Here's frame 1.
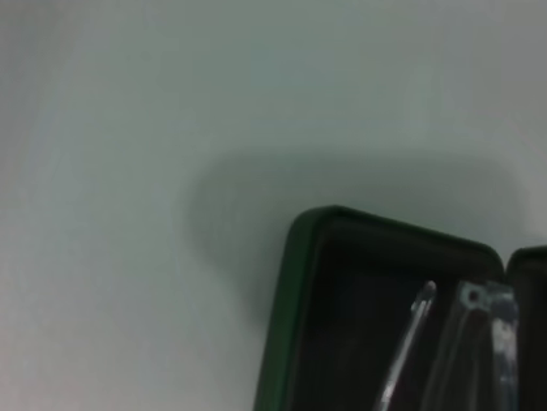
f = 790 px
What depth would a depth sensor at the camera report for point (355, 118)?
The distance between the camera and point (355, 118) comes out to 23.4 centimeters.
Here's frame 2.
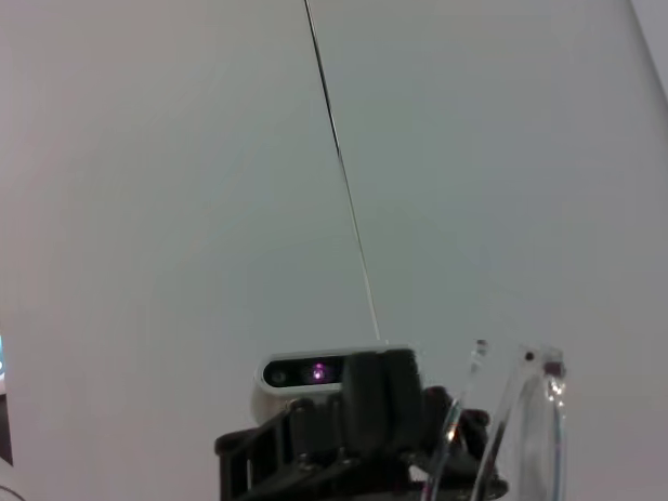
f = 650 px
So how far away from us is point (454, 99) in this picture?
The range from the camera to point (454, 99) is 68.5 centimeters.
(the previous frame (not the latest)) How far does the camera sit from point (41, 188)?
The camera sees point (41, 188) at a depth of 19.6 centimeters.
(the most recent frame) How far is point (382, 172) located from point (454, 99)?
distance from point (382, 172) to point (454, 99) is roughly 10.9 centimeters
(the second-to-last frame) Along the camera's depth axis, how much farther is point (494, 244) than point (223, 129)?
Seen from the camera, point (494, 244) lies further off than point (223, 129) by about 3.4 centimeters.
